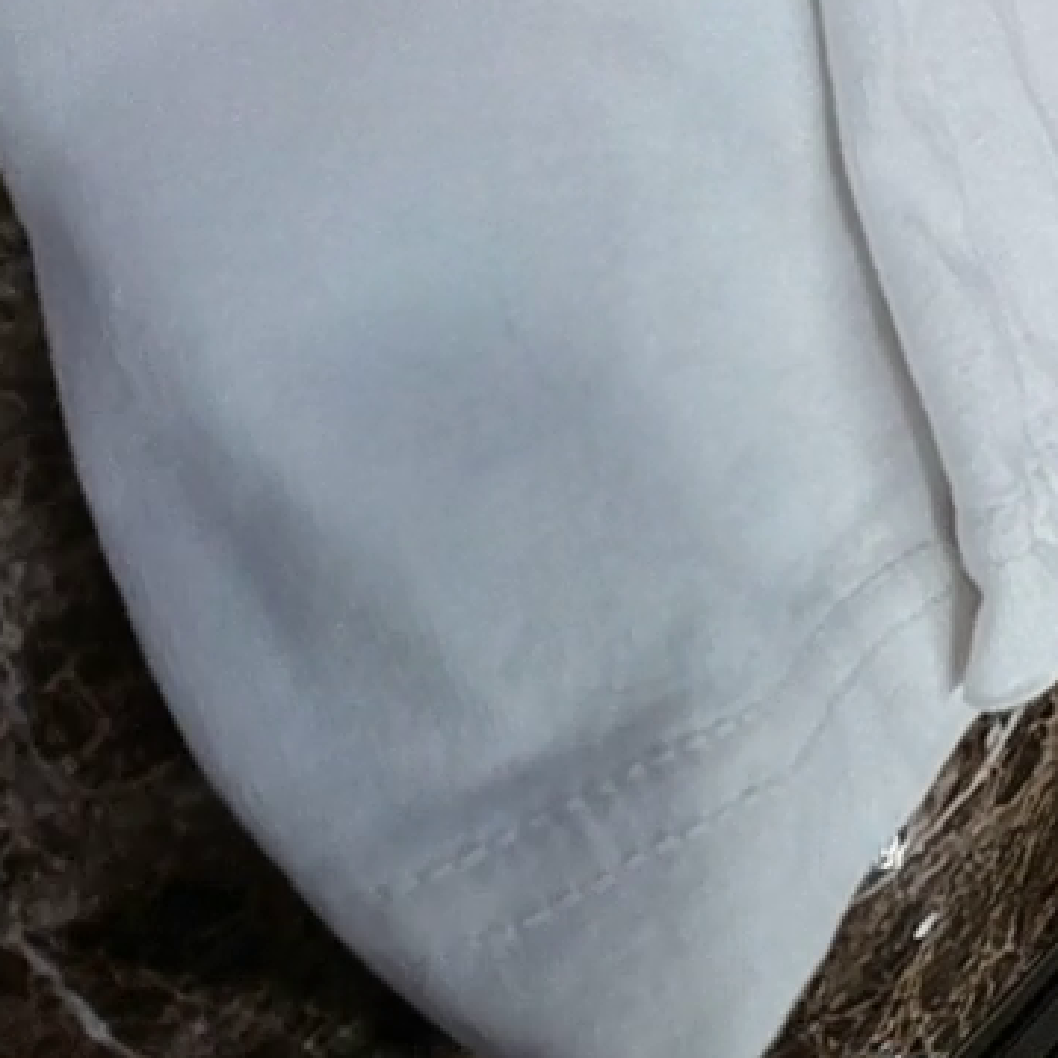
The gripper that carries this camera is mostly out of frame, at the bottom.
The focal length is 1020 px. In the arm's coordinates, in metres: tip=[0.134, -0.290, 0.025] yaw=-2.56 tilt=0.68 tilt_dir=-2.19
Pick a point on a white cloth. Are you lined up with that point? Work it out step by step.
White cloth: at (533, 459)
Going straight down, the gripper lands at: (628, 1046)
Offset right in the image ≈ -0.004 m
Offset up in the image ≈ 0.059 m
Image right, in the arm's axes = (cos(yaw), sin(yaw)) = (cos(-2.56), sin(-2.56)) = (-0.836, -0.549)
Image up, in the arm's axes = (-sin(yaw), cos(yaw)) = (0.549, -0.836)
Move = offset right · image right + offset up · image up = -0.004 · (-0.836, -0.549) + 0.059 · (0.549, -0.836) = (0.036, -0.047) m
Goal = tip + move = (0.134, -0.290) + (0.036, -0.047) = (0.170, -0.337) m
Distance to move = √(0.036² + (-0.047)²) = 0.059 m
Lined up (within 0.02 m)? 0.059 ≥ 0.02, so no
